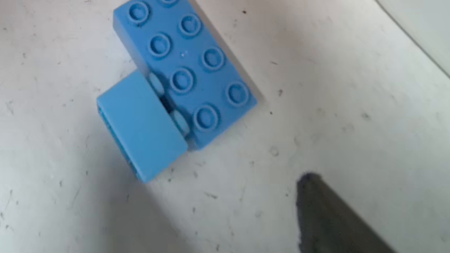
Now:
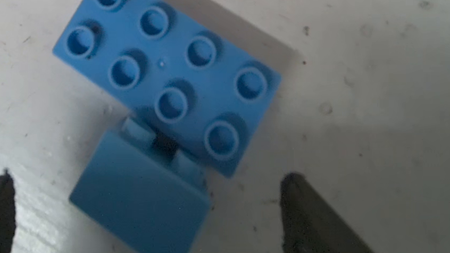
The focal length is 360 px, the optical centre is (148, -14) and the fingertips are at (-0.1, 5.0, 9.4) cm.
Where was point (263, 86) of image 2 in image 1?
[244, 98]
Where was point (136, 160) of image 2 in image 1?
[151, 97]
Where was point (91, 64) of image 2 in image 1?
[137, 30]
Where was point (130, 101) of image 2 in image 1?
[155, 65]
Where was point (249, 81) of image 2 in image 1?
[236, 92]
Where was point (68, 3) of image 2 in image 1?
out of view
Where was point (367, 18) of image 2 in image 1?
[323, 105]
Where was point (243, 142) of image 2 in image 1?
[218, 128]
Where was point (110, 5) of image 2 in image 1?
[166, 0]
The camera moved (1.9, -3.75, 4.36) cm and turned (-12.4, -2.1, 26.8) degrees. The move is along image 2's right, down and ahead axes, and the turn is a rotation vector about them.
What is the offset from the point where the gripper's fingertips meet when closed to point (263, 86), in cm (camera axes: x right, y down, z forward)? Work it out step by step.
Same point in image 1: (244, 98)
Lens distortion: small
With the camera's turn undone = (244, 98) rotated by (12.4, 2.1, -26.8) degrees = (277, -36)
Parallax in y = -36 − 86 = -122 px
Pixels from centre = -36 − (-14) = -22 px
Depth = (focal length × move down − pixels from centre × move ahead) ÷ parallax = (360 × (-3.75) − (-22) × 4.36) ÷ (-122) = (-1350 − (-95.92)) ÷ (-122) = -1254.08 ÷ (-122) = 10.3 cm
Right of the camera = (x − centre x) × depth ÷ focal length = (263 − 148) × 10.3 ÷ 360 = 3.3 cm
Down from the camera = (y − centre y) × depth ÷ focal length = (86 − (-14)) × 10.3 ÷ 360 = 2.9 cm
From the fingertips = (right, down, depth) − fingertips = (3.3, 2.9, 10.3) − (-0.1, 5.0, 9.4) = (3.4, -2.1, 0.9) cm
If I closed now, would that point be between the fingertips? no
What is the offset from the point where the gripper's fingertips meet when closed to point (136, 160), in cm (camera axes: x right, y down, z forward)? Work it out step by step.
Same point in image 1: (151, 97)
Lens distortion: small
With the camera's turn undone = (151, 97) rotated by (12.4, 2.1, -26.8) degrees = (194, 3)
Parallax in y = 3 − 160 = -157 px
Pixels from centre = 3 − (-14) = 17 px
Depth = (focal length × move down − pixels from centre × move ahead) ÷ parallax = (360 × (-3.75) − 17 × 4.36) ÷ (-157) = (-1350 − 74.12) ÷ (-157) = -1424.12 ÷ (-157) = 9.1 cm
Right of the camera ≈ -0.3 cm
Down from the camera ≈ 4.1 cm
From the fingertips = (right, down, depth) − fingertips = (-0.3, 4.1, 9.1) − (-0.1, 5.0, 9.4) = (-0.2, -0.9, -0.3) cm
If I closed now, would that point be between the fingertips? maybe
